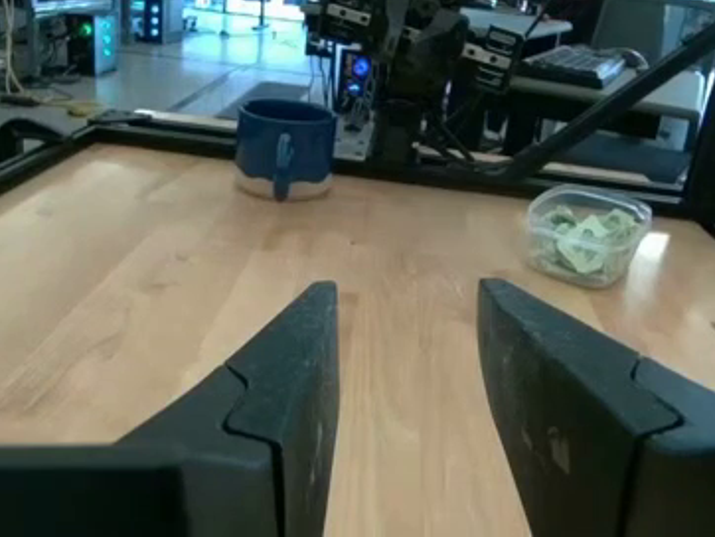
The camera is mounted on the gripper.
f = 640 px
How broad is the blue mug?
A) 22cm
B) 15cm
C) 10cm
C
How far back from the lens is the blue mug?
A) 34cm
B) 62cm
B
